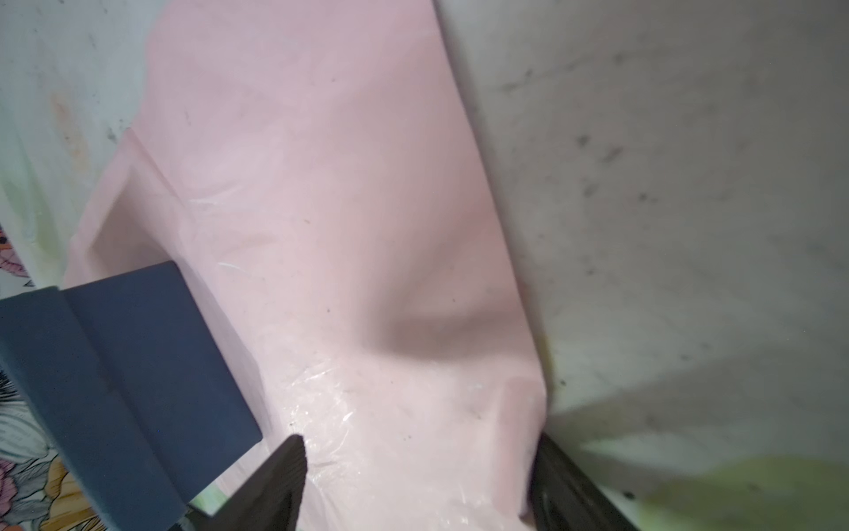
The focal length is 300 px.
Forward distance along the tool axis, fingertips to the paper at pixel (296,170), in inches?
1.9
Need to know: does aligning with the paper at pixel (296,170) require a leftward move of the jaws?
yes
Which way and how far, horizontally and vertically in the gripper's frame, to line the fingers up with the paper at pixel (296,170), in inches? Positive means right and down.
[-1.6, -2.9]
